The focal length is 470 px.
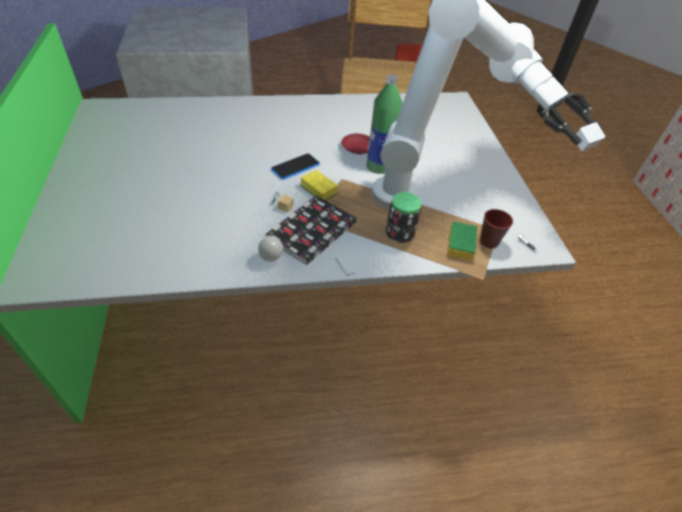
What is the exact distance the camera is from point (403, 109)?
1230 millimetres

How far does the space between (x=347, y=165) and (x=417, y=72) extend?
469 millimetres

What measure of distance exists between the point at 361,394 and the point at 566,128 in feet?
3.54

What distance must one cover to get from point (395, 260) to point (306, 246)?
24.6cm

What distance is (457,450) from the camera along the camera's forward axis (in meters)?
1.58

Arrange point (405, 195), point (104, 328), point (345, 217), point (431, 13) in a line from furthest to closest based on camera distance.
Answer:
1. point (104, 328)
2. point (345, 217)
3. point (405, 195)
4. point (431, 13)

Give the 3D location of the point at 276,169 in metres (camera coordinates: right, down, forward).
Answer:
(-0.207, -0.278, 1.515)

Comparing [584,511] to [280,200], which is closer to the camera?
[280,200]

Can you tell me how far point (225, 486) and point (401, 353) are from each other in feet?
2.51

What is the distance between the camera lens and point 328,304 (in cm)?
195.5

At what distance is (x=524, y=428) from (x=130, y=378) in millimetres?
1397

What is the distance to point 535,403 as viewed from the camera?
5.604 feet

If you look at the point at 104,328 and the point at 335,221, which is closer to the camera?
the point at 335,221

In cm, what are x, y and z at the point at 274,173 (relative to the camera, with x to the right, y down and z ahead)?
(-21.3, -26.4, 151.0)

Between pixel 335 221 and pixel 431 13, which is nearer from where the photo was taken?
pixel 431 13

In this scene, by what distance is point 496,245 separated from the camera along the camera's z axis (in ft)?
4.36

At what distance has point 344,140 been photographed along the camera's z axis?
1635 mm

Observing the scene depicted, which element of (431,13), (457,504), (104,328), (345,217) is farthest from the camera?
(104,328)

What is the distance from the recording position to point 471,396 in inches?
67.45

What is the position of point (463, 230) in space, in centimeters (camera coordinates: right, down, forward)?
(34.3, -7.0, 133.0)

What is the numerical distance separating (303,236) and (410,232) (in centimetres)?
29.6

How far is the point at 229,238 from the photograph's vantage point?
1.31 meters

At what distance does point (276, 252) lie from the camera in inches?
47.89
